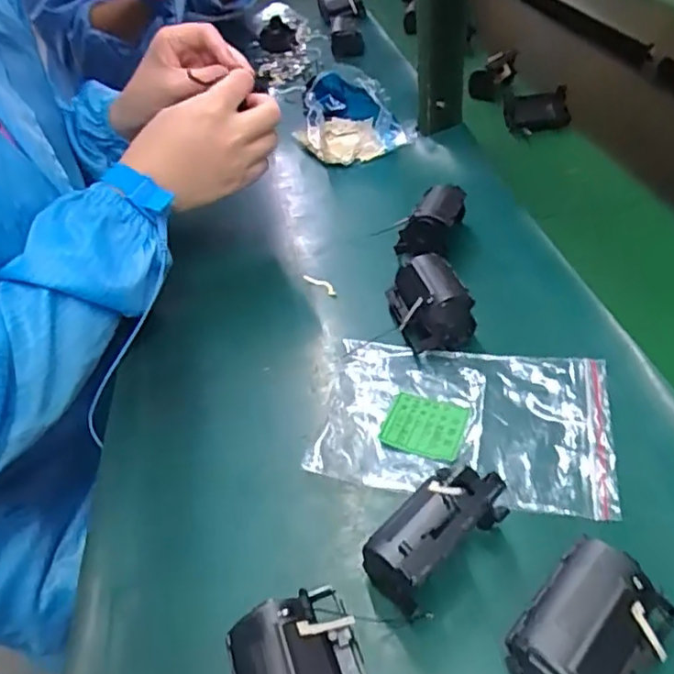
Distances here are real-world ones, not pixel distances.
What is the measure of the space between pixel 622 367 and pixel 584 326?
0.043 m

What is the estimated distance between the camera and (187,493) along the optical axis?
384mm

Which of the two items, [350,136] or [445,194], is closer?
[445,194]

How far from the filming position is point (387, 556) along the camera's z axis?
293mm

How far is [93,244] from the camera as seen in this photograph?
1.447 ft

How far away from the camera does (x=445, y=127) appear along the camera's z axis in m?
0.674

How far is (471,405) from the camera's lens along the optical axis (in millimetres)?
397

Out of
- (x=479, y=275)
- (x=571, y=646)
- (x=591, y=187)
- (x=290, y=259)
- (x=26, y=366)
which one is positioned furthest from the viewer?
(x=591, y=187)

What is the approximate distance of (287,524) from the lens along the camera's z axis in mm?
355

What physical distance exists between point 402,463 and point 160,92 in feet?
1.300

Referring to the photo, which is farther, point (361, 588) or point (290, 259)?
point (290, 259)

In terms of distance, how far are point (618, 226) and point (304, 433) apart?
45.5 cm

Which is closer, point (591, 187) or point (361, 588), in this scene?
point (361, 588)

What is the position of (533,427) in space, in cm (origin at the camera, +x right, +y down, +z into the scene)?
(12.2, 5.6, 38.0)

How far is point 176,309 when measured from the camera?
0.523m

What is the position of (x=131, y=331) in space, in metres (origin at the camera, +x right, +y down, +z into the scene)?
(-0.154, -0.005, 0.473)

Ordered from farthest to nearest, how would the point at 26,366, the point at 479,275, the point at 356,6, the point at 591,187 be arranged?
the point at 356,6, the point at 591,187, the point at 479,275, the point at 26,366

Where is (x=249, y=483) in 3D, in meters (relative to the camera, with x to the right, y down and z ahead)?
(-0.053, 0.089, 0.385)

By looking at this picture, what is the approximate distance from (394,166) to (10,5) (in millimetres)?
388

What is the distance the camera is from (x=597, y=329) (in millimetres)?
422

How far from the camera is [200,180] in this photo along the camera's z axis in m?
0.496

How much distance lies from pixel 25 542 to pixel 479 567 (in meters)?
0.383

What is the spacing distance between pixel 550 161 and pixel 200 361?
0.415 m
